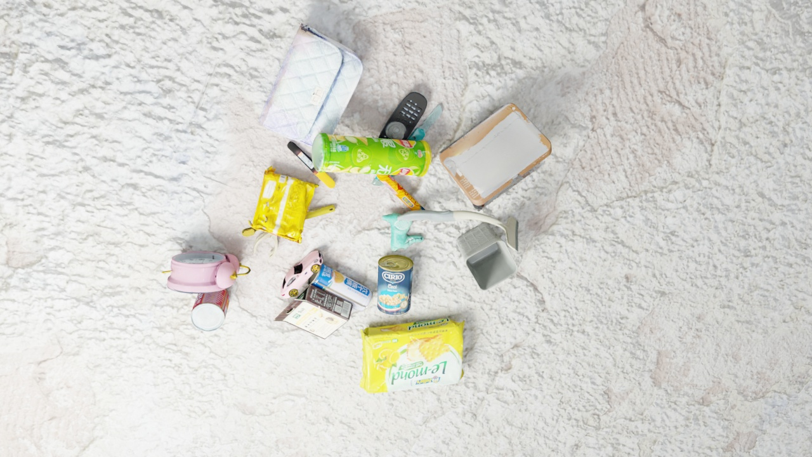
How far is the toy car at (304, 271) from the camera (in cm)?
120.8
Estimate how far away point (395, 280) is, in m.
1.204
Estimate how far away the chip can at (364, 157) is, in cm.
108.7
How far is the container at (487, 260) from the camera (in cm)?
122.1
